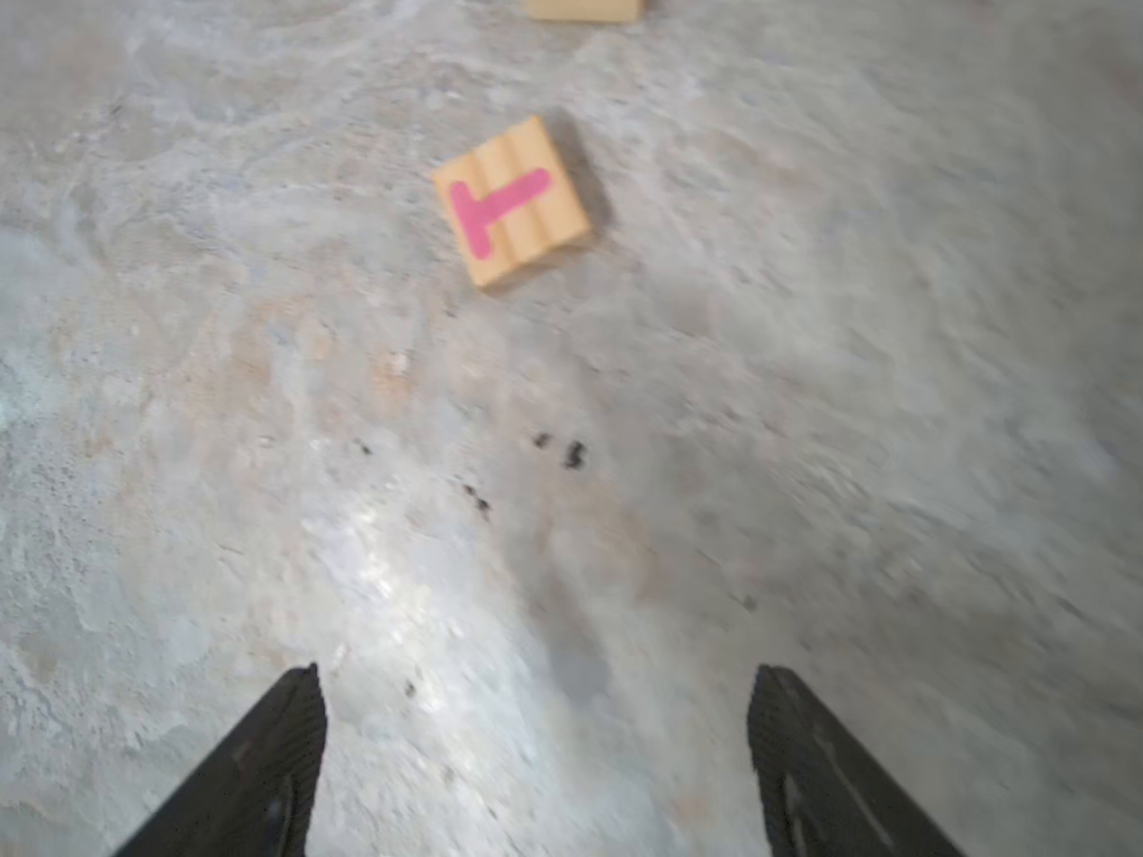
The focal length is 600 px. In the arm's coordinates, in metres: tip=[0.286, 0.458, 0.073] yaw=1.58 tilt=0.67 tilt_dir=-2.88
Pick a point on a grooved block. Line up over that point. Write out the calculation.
Grooved block: pixel (511, 207)
Spot straight below the gripper: (565, 628)
Error right in the picture ~ -0.009 m
Error up in the picture ~ 0.091 m
Picture right, in the arm's axes = (cos(yaw), sin(yaw)) = (cos(1.58), sin(1.58)) = (-0.009, 1.000)
Picture up, in the arm's axes = (-sin(yaw), cos(yaw)) = (-1.000, -0.009)
Move = error right * picture right + error up * picture up = -0.009 * (-0.009, 1.000) + 0.091 * (-1.000, -0.009) = (-0.091, -0.010) m
Goal = tip + move = (0.286, 0.458) + (-0.091, -0.010) = (0.195, 0.448) m
Distance to move = sqrt((-0.091)**2 + (-0.010)**2) = 0.092 m
Lined up before moving (within 0.02 m)? 0.092 >= 0.02, so no
